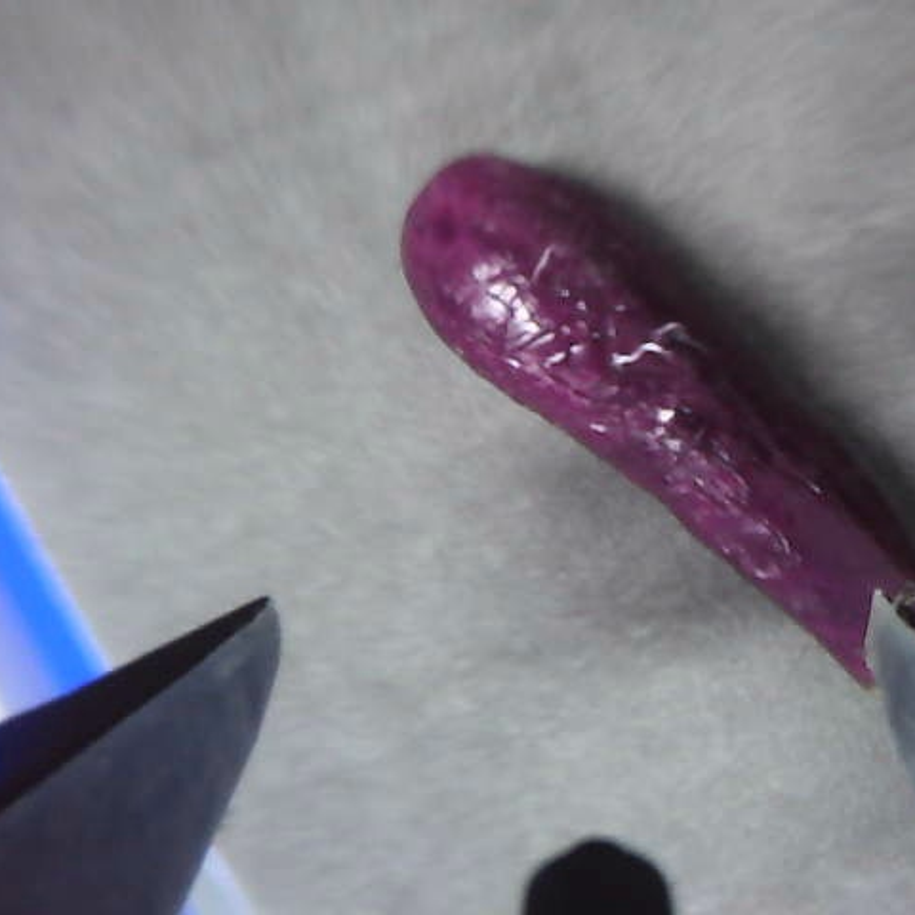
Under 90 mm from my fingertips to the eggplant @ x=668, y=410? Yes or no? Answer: yes
